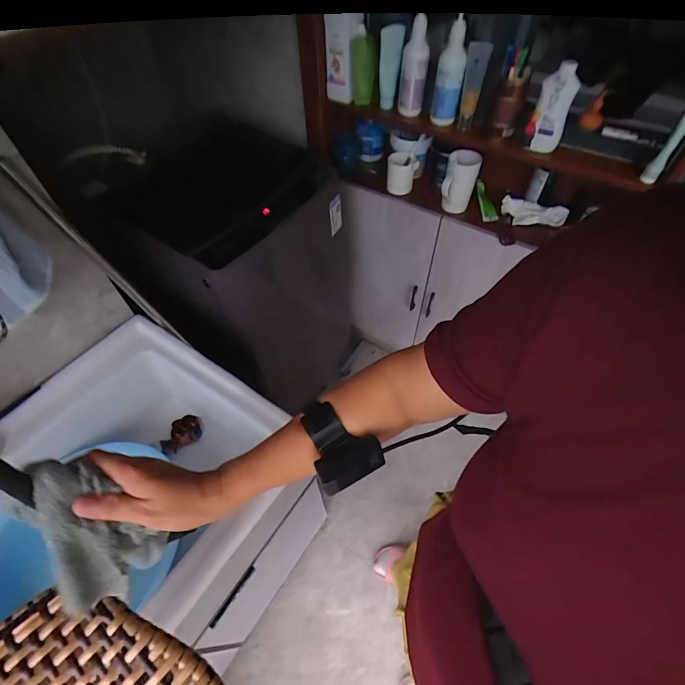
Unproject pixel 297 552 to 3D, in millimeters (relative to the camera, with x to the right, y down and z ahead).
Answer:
(-133, 623, 1123)

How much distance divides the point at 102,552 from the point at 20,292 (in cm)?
41.0

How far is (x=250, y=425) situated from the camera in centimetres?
73.4

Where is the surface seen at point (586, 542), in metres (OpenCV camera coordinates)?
(0.142, 0.116, 0.219)

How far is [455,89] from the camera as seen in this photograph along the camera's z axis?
3.433ft

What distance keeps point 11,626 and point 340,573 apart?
104.5 centimetres

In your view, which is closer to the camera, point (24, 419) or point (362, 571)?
point (24, 419)

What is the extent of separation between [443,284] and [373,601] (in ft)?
3.465

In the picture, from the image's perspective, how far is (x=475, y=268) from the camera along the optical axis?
128.6 centimetres

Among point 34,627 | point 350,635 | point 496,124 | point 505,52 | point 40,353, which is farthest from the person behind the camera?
point 350,635

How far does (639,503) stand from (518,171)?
1204 mm

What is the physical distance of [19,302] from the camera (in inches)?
21.84

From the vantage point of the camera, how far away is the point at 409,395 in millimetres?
409

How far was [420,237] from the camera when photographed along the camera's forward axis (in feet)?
3.838

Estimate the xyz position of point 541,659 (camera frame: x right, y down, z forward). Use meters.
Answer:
(0.121, 0.192, 0.229)

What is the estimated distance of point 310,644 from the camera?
1.126 meters

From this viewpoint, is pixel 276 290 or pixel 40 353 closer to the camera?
pixel 40 353

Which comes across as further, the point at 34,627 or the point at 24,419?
the point at 24,419

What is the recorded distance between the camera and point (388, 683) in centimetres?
105.2

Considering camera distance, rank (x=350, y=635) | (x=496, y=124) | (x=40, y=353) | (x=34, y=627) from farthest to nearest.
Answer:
(x=350, y=635)
(x=496, y=124)
(x=40, y=353)
(x=34, y=627)

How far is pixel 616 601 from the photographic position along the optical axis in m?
0.201

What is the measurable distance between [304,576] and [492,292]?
1242 millimetres
